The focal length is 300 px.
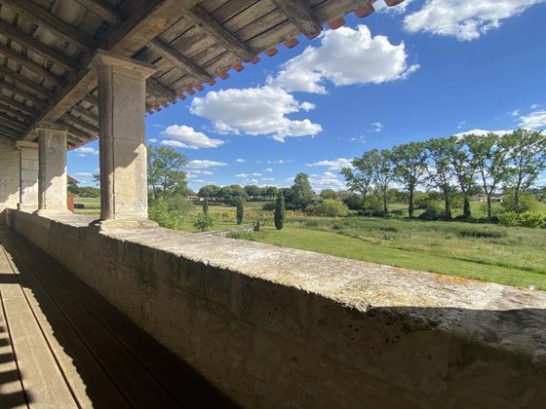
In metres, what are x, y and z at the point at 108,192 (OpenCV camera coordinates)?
(-1.70, -0.12, 3.08)

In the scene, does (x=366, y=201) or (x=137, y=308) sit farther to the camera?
(x=366, y=201)

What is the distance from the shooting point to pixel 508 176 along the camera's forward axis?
4167 centimetres

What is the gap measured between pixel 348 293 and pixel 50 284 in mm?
3516

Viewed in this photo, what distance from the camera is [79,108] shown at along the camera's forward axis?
532 cm

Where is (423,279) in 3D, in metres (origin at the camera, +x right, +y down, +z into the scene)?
(0.60, 0.30, 1.22)

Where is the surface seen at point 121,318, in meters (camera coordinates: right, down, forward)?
(-1.24, 0.93, 2.43)

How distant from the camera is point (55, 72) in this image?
4.21 m

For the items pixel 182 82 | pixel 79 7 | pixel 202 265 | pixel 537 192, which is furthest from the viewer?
pixel 537 192

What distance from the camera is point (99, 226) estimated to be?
115 inches

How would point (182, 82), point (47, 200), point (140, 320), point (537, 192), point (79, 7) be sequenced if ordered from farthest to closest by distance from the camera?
point (537, 192), point (47, 200), point (182, 82), point (79, 7), point (140, 320)

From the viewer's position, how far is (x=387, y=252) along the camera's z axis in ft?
89.6

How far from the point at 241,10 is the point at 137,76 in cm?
147

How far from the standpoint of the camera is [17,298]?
288cm

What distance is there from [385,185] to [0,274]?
2254 inches

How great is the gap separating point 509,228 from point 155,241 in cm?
4445

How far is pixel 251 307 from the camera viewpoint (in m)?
1.33

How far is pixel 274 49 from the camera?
280 centimetres

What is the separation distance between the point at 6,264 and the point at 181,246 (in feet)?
12.5

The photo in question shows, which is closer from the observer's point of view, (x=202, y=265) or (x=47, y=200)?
(x=202, y=265)

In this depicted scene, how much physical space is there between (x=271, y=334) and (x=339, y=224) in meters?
44.3

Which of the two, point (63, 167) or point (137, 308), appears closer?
point (137, 308)

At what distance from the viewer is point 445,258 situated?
86.5 ft
